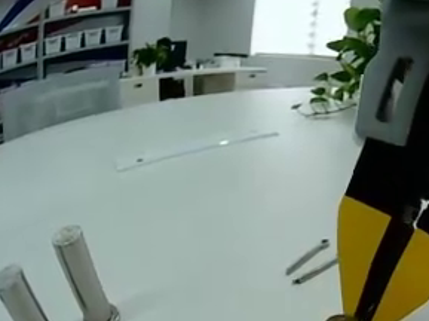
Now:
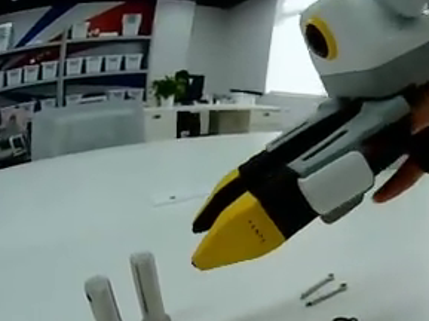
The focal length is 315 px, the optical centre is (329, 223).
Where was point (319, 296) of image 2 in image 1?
[310, 270]
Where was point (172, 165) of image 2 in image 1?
[146, 127]
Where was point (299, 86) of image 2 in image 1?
[285, 47]
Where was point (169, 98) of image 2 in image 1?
[151, 66]
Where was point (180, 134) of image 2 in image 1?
[164, 102]
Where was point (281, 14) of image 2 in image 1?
out of view
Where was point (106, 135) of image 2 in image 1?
[79, 106]
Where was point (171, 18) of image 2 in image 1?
out of view
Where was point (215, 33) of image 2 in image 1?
out of view
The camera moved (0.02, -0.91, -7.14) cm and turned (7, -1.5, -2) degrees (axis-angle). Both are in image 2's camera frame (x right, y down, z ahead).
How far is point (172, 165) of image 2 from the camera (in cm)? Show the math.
Match in image 1: (146, 127)
Lens distortion: too large to triangulate
Depth ≈ 66.5 cm
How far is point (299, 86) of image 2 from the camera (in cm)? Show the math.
Match in image 1: (285, 47)
Lens distortion: too large to triangulate
Depth ≈ 367.2 cm
